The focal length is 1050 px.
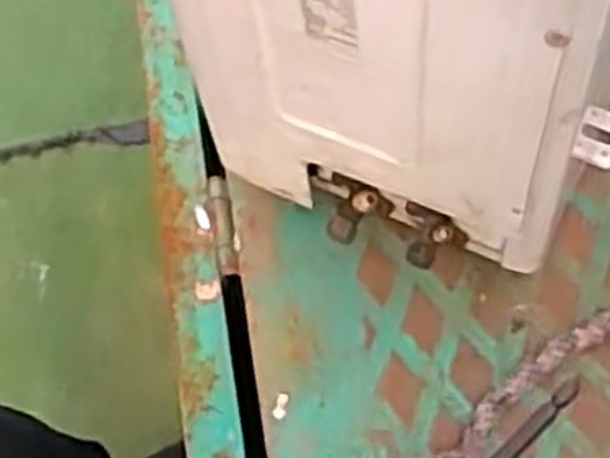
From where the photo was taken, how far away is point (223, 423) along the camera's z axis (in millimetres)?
758

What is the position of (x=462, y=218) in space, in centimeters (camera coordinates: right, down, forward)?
(10.0, -0.7, 66.2)

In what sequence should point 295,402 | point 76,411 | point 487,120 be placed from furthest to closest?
point 76,411, point 295,402, point 487,120

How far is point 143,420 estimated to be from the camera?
1311 millimetres

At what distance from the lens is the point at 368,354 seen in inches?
29.81

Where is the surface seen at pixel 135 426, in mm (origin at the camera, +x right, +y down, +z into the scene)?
(-204, 238, 1310)

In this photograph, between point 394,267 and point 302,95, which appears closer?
point 302,95

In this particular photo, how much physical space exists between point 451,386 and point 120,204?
2.580 feet

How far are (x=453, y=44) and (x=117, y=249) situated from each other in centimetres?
96.6

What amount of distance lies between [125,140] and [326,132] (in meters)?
0.90

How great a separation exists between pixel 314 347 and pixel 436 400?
97mm

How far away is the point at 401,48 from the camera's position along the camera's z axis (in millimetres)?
523

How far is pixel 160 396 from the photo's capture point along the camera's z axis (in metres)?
1.32

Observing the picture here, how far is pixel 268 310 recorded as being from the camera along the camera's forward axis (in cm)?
77.9

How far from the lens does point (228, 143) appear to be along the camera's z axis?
74.2cm

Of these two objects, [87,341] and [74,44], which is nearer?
[87,341]

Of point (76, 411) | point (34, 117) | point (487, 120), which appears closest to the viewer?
point (487, 120)

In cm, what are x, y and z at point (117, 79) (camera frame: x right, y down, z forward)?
(-28.9, -23.3, 164.9)

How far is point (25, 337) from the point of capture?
137.7cm

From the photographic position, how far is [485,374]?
2.445 ft

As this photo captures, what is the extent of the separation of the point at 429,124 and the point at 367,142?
6.1 cm

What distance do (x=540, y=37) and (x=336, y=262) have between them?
0.35 m

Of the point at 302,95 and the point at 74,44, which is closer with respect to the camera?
the point at 302,95
